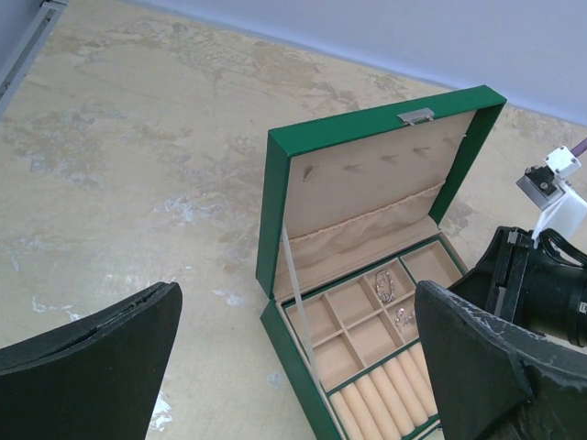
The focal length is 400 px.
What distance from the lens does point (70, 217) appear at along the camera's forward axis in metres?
0.425

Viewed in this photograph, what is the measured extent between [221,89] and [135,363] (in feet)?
1.682

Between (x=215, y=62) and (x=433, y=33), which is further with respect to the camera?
(x=433, y=33)

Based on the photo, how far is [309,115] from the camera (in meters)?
0.586

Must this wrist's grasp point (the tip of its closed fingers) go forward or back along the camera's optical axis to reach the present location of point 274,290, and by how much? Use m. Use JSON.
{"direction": "forward", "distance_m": 0.225}

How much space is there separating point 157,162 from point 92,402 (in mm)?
424

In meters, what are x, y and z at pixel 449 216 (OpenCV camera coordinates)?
(0.226, -0.005, 0.554)

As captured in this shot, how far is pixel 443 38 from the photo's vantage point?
2.180ft

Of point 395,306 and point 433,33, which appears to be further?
point 433,33

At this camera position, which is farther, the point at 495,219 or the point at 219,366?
the point at 495,219

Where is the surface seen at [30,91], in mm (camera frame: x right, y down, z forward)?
(-316, -155, 491)

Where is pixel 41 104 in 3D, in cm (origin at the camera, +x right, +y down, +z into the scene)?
(-29.9, -13.7, 48.5)

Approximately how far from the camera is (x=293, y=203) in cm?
31.5

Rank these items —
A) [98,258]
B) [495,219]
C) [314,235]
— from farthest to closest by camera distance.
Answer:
[495,219], [98,258], [314,235]

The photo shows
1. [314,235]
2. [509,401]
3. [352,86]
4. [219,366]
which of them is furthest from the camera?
[352,86]

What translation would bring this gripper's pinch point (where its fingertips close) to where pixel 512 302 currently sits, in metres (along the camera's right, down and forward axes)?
(0.162, 0.035, 0.135)

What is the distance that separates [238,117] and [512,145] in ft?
1.574

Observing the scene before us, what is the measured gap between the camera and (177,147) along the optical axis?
50.1 cm

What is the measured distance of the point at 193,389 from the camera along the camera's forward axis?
1.216ft

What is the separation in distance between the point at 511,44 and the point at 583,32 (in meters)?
0.117

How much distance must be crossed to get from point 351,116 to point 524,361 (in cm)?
23.3

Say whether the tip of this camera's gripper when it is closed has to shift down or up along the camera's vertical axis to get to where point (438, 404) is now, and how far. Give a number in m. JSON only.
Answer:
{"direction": "down", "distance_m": 0.031}

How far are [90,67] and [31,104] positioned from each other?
0.304ft

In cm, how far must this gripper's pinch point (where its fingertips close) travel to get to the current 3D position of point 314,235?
21.1

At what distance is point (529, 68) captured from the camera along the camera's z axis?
0.700m

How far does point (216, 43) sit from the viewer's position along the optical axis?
2.023 feet

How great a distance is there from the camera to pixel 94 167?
46.0 cm
